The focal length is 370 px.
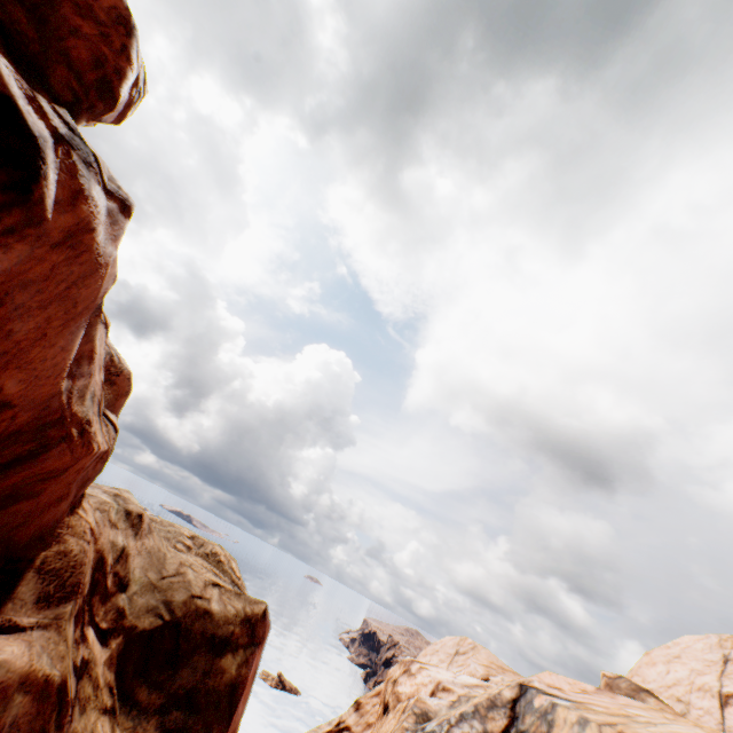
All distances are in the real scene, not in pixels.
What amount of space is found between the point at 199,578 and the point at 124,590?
2316 millimetres

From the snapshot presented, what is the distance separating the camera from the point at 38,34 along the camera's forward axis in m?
4.07

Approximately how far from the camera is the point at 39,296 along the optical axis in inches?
169

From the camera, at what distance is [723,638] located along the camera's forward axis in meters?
36.4

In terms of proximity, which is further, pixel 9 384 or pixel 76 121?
pixel 76 121

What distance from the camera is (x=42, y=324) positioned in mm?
4668

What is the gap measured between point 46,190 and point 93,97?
2.60 metres

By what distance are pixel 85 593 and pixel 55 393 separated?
477cm

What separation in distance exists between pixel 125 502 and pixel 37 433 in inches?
299

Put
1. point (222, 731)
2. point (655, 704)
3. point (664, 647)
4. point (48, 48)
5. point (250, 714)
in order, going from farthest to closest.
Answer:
1. point (250, 714)
2. point (664, 647)
3. point (655, 704)
4. point (222, 731)
5. point (48, 48)

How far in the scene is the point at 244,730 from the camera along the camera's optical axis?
200ft

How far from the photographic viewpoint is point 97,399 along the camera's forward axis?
802 cm

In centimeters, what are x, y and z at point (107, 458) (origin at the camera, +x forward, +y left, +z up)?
(888, 628, -223)

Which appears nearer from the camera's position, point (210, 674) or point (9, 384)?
point (9, 384)

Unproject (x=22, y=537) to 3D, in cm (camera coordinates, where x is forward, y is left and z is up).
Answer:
(610, 573, -285)

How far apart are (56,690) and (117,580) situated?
13.8 feet

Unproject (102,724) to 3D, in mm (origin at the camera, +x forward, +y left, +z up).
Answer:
(6668, 4803, -6512)

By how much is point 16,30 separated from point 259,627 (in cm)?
1324

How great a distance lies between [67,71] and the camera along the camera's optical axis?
463 centimetres

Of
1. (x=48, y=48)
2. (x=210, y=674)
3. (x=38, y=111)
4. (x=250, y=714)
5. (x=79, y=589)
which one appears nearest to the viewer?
(x=38, y=111)

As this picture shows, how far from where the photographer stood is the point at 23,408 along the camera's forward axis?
5184 millimetres

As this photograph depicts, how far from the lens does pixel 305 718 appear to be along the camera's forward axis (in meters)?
74.9

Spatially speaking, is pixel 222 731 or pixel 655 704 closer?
pixel 222 731
